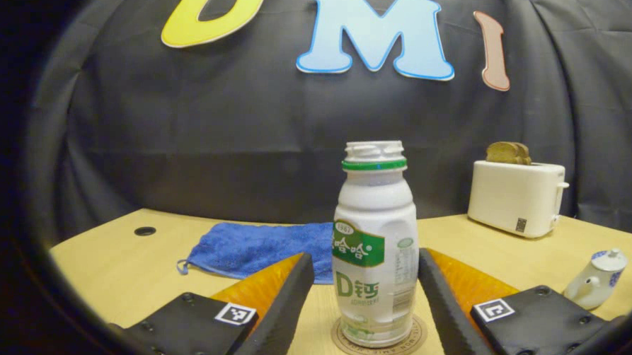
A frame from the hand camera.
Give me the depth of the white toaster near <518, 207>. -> Maybe 12.5 in.
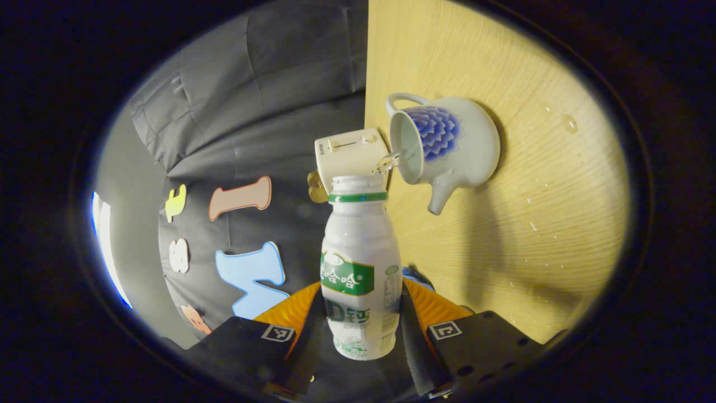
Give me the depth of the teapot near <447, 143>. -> Maybe 4.5 in.
